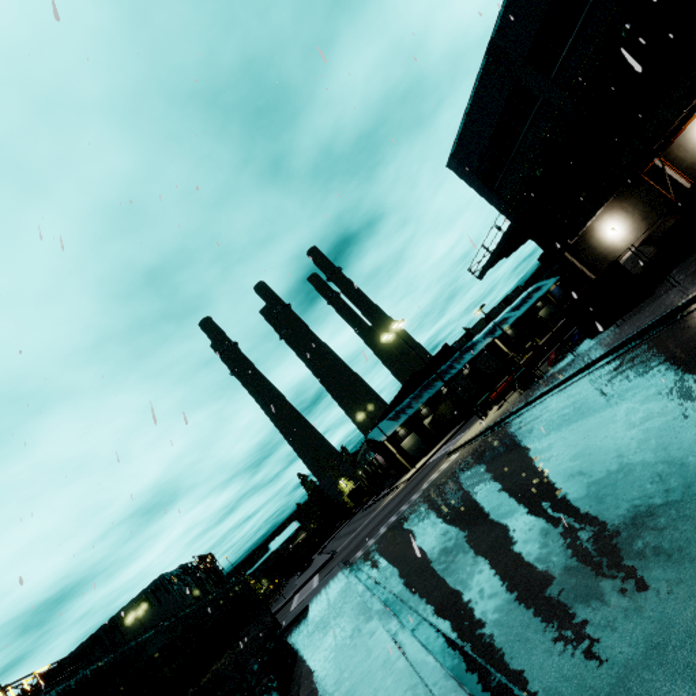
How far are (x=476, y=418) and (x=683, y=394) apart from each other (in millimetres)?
38860

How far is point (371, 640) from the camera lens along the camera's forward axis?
9.61m

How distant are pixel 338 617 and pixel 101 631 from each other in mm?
75838

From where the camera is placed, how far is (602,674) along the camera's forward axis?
3.86 metres

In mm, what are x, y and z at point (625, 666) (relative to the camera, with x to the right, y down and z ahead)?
(2519, 2881, 3716)

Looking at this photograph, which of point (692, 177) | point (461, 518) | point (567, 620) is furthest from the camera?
point (692, 177)

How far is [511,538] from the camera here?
8574 millimetres

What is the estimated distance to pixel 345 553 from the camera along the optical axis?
37666 mm

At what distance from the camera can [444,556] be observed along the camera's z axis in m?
11.5

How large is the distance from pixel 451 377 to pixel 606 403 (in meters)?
52.9

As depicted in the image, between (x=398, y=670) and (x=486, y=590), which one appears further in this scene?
(x=486, y=590)

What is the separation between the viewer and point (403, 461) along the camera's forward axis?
57.9 metres

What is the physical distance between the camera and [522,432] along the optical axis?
17.2 meters

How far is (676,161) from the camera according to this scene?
19.7m

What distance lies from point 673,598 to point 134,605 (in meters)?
88.0

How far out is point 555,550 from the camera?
6612mm

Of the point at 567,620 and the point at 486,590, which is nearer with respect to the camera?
the point at 567,620

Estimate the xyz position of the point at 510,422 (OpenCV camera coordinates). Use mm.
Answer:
(8603, 3971, 22240)

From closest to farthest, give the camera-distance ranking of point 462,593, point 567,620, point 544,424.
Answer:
point 567,620, point 462,593, point 544,424

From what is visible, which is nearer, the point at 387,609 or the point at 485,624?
the point at 485,624

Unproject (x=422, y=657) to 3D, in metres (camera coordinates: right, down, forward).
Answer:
(1.19, 4.80, 6.62)

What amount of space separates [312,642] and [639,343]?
1481 centimetres

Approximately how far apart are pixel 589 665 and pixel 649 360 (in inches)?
368
